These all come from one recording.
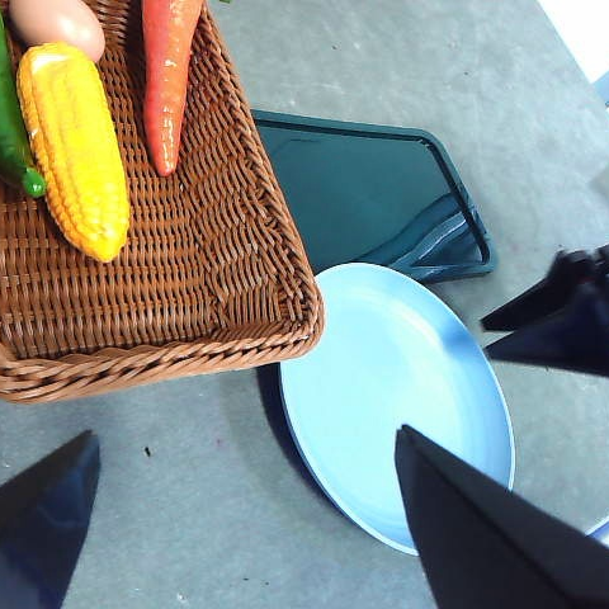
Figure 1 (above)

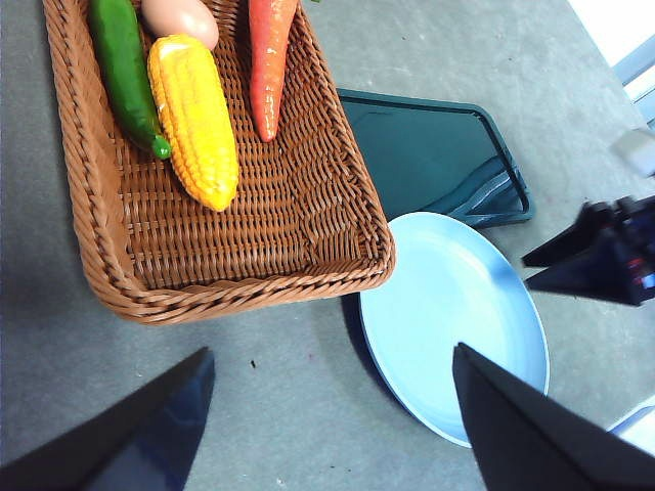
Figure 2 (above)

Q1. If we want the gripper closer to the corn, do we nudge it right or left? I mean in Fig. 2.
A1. left

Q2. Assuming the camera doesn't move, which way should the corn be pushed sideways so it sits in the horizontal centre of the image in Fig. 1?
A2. right

